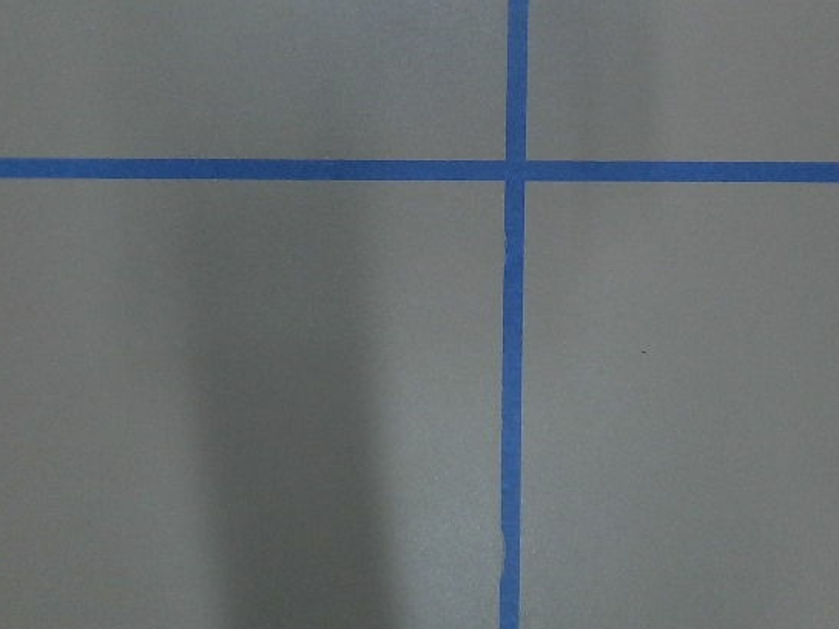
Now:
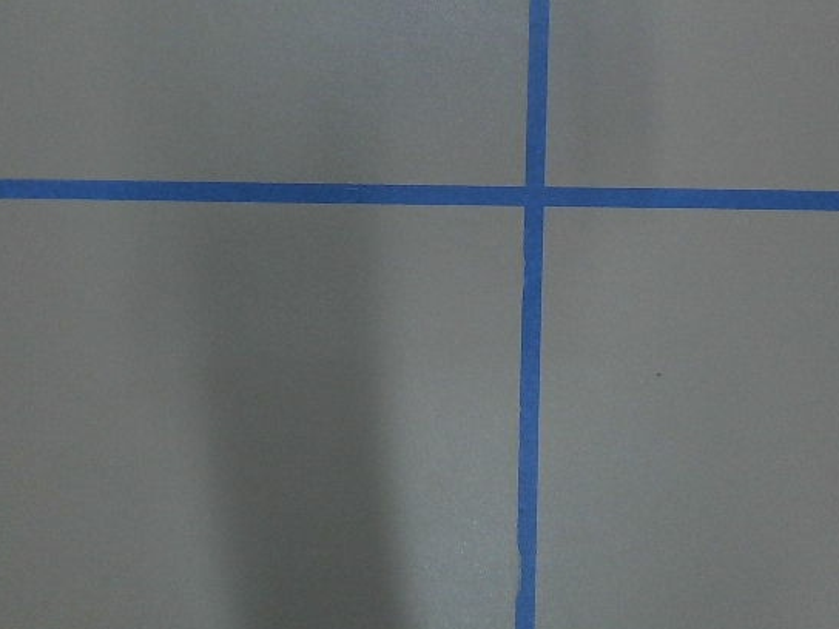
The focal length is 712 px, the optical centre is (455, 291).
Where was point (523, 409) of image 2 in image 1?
[506, 388]
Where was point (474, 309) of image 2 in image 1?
[454, 286]
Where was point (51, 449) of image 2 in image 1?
[28, 432]
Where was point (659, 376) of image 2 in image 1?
[644, 354]
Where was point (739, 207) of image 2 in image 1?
[726, 179]
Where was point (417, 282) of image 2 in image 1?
[396, 260]
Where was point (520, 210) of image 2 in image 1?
[501, 184]
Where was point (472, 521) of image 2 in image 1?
[455, 503]
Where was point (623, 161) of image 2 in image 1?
[606, 133]
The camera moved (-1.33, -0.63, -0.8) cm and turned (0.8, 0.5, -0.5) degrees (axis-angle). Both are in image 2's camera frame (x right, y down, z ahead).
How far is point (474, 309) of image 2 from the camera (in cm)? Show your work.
Same point in image 1: (454, 286)
Lens distortion: small
Without the rotation = (454, 286) rotated by (-0.8, -0.5, 0.5) degrees = (448, 296)
Parallax in x = 448 - 474 = -26 px
Pixels from centre = 448 - 455 = -7 px
Depth = (focal length * move right - pixels from centre * move ahead) / parallax = (712 * (-1.33) - (-7) * (-0.8)) / (-26) = (-946.96 - 5.6) / (-26) = -952.56 / (-26) = 36.6 cm
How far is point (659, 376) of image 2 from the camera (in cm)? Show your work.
Same point in image 1: (644, 354)
Lens distortion: small
Without the rotation = (644, 354) rotated by (-0.8, -0.5, 0.5) degrees = (637, 365)
Parallax in x = 637 - 659 = -22 px
Pixels from centre = 637 - 455 = 182 px
Depth = (focal length * move right - pixels from centre * move ahead) / parallax = (712 * (-1.33) - 182 * (-0.8)) / (-22) = (-946.96 - (-145.6)) / (-22) = -801.36 / (-22) = 36.4 cm
